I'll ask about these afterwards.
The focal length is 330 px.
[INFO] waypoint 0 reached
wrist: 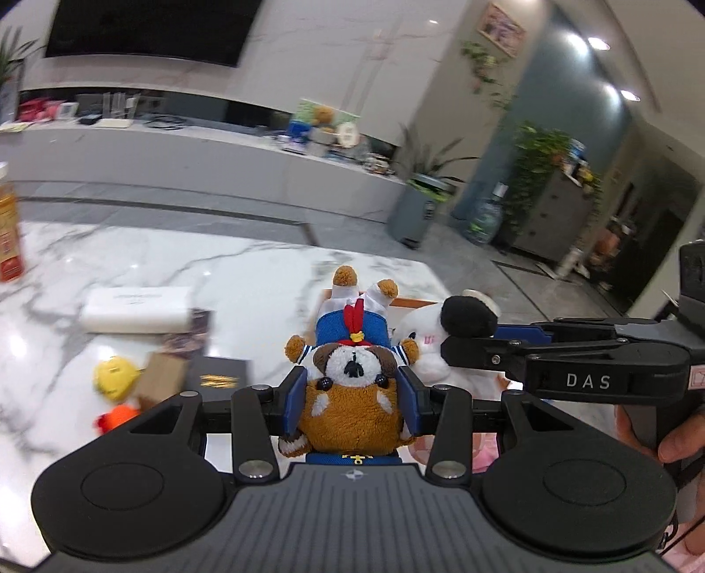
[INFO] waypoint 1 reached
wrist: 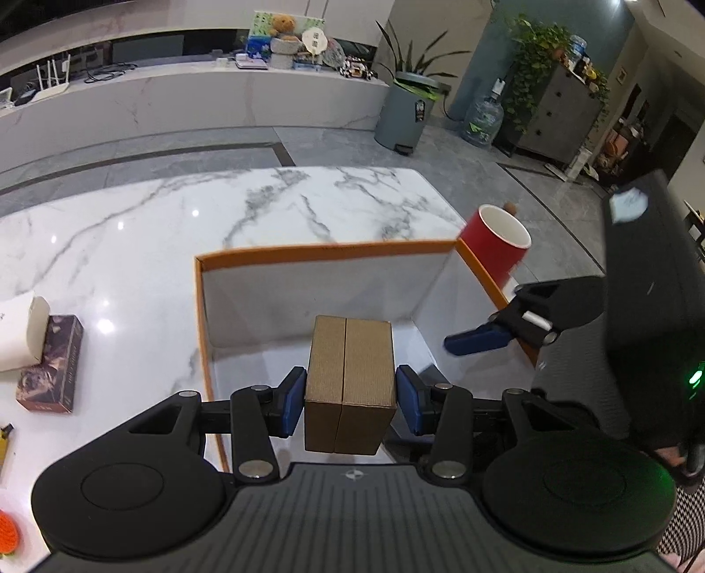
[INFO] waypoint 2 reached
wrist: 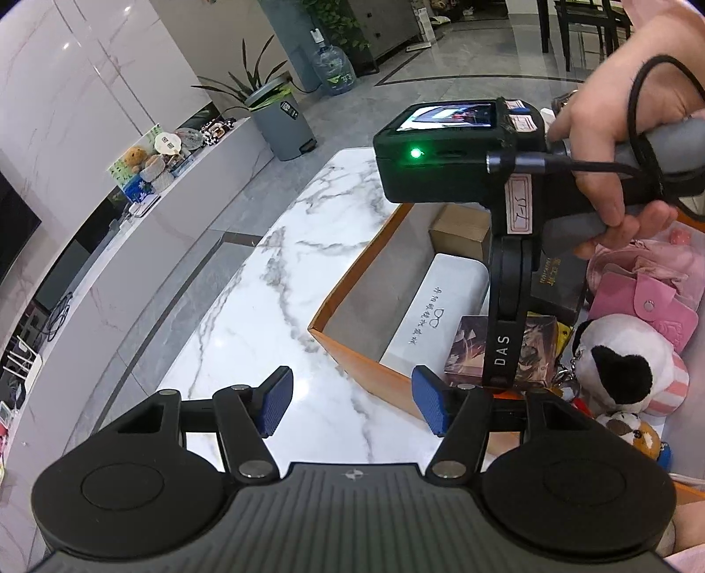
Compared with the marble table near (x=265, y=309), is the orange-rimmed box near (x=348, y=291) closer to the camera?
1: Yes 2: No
1: Yes
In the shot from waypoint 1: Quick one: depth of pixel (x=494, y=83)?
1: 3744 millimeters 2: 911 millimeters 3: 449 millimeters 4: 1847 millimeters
4: 1847 millimeters
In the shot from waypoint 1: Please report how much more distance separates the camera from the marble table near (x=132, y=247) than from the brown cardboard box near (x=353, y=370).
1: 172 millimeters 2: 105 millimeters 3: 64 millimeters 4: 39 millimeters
1: 172 millimeters
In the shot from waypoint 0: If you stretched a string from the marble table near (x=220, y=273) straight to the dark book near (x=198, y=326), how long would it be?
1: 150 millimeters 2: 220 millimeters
1: 150 millimeters
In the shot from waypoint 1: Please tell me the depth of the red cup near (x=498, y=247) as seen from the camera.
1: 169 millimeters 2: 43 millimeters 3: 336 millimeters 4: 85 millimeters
3: 336 millimeters
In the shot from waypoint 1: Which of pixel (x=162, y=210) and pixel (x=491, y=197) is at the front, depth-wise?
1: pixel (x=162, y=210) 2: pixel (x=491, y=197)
1: pixel (x=162, y=210)
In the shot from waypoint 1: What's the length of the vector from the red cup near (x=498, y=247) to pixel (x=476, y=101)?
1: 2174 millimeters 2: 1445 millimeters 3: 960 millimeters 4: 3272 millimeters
1: 2174 millimeters
